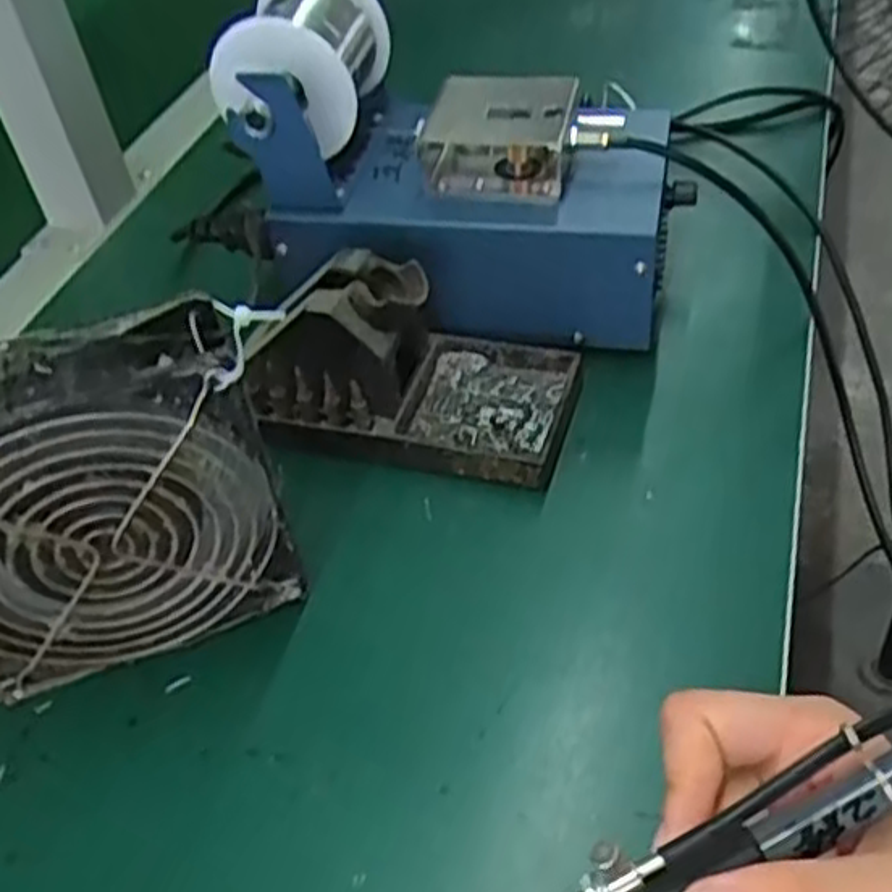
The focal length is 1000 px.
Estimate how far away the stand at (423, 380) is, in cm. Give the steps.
Endpoints: (251, 339), (574, 406)
Physical size ≈ 14.3 cm
Size in pixels = √((574 − 251)² + (406 − 339)²) = 330 px
Depth = focal length × physical size ÷ size in pixels = 1000 × 14.3 ÷ 330 = 43.3 cm
